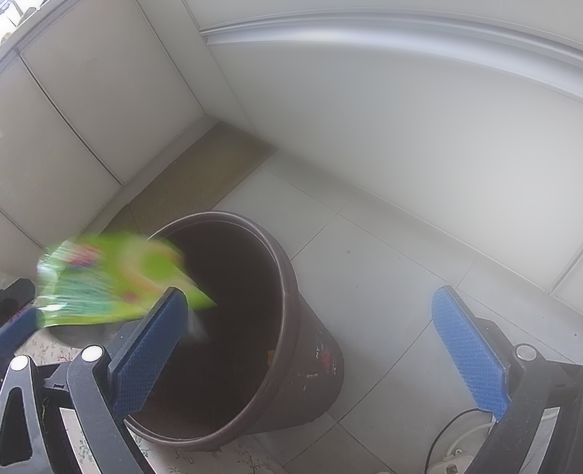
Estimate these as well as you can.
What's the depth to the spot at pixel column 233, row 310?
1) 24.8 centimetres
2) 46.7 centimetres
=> 2
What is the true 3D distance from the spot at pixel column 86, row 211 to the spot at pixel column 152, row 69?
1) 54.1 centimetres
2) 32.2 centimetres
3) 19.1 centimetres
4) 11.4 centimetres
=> 1
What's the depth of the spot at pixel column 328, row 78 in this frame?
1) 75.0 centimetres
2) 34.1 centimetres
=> 2
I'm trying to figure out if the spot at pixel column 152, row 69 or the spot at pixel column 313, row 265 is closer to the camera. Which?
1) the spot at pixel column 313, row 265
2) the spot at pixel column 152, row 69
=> 1
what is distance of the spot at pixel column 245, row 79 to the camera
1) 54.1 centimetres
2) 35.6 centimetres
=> 1
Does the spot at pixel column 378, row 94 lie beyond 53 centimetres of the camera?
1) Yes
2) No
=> 2
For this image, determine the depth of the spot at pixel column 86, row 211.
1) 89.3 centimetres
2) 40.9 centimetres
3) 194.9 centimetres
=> 1
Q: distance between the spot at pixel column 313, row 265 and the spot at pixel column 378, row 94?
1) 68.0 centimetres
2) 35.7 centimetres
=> 2
